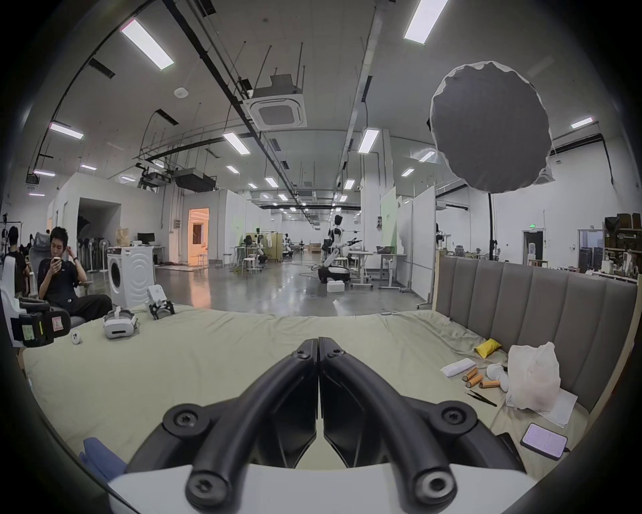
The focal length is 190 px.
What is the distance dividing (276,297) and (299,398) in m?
3.21

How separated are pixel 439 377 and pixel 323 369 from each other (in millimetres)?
609

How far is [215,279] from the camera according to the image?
4299mm

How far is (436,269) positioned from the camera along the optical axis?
3.412 ft

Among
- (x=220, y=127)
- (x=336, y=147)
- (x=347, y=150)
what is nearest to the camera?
(x=220, y=127)

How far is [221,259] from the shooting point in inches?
251.20

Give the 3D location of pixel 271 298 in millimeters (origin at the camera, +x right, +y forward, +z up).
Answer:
(-836, 3036, -687)

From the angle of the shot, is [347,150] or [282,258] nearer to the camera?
[347,150]

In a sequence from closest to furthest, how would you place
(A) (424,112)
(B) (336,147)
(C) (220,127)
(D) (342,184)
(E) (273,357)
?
(E) (273,357)
(A) (424,112)
(C) (220,127)
(B) (336,147)
(D) (342,184)

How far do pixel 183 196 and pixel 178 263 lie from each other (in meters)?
2.78

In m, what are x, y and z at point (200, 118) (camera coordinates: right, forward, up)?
(-3.687, 3.985, 4.231)

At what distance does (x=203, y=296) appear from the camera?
2936mm

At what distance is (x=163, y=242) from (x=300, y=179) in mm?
6255

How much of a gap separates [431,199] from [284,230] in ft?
19.37

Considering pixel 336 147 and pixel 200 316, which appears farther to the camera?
pixel 336 147

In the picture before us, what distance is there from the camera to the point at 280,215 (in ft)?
24.36

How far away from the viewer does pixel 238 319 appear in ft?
3.02

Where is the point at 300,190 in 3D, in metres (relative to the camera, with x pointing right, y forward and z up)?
(-0.871, 7.548, 2.776)

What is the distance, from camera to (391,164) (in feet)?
18.55

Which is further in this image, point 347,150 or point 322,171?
point 322,171

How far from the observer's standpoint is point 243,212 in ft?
23.75

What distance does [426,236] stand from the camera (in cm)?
263.5

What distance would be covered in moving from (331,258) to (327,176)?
16.592 ft
